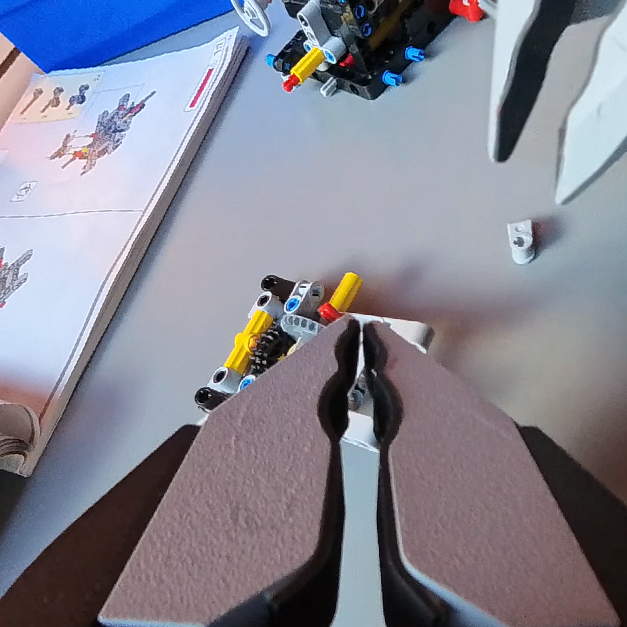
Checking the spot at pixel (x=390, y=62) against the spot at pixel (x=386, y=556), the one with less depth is the spot at pixel (x=386, y=556).
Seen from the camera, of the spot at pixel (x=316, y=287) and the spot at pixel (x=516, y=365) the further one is the spot at pixel (x=316, y=287).
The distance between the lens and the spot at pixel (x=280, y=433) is 9.3 cm.
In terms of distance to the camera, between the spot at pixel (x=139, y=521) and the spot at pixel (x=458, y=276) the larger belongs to the spot at pixel (x=458, y=276).
